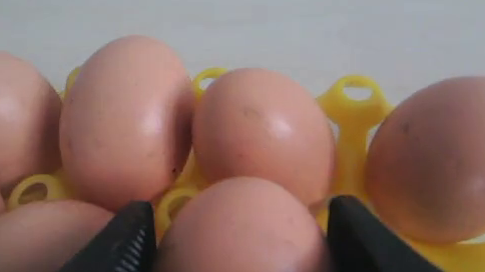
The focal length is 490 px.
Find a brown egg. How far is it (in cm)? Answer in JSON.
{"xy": [457, 158], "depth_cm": 12.3}
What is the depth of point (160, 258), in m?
0.098
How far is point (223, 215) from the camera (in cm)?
9.3
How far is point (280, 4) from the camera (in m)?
0.251
